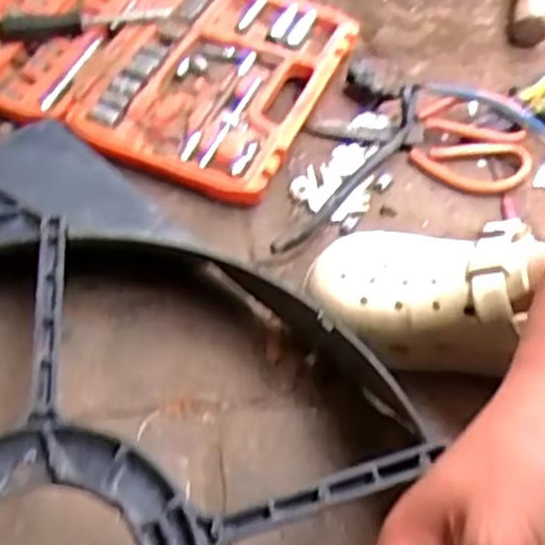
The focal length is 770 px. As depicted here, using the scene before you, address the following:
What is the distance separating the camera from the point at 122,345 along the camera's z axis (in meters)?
0.579

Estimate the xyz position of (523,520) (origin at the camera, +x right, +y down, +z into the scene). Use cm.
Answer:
(7.9, 7.8, 24.8)

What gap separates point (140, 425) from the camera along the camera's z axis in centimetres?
54.8

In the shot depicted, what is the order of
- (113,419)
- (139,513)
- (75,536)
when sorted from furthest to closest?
(113,419)
(75,536)
(139,513)

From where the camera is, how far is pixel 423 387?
22.59 inches

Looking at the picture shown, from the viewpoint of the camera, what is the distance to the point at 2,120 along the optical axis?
0.687 m

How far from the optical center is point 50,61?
2.343 ft

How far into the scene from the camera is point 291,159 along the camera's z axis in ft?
2.238

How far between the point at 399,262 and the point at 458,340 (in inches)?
2.77

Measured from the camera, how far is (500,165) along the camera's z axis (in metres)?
0.700

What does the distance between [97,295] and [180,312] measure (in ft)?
0.217

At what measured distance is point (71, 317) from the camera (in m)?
0.586

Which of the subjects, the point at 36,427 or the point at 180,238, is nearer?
the point at 36,427

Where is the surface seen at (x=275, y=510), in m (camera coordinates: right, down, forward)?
(0.002, 0.128, 0.419)

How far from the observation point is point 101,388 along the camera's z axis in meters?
0.559

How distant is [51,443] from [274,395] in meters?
0.187

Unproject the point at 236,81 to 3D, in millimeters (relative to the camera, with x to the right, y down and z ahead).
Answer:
(-34, -180, 714)

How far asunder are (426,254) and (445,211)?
113mm

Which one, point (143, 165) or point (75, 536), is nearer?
point (75, 536)

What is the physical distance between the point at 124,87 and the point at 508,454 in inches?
21.18

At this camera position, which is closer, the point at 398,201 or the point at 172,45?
the point at 398,201

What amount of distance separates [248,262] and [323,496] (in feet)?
0.808

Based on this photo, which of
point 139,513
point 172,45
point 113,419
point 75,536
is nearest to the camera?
point 139,513
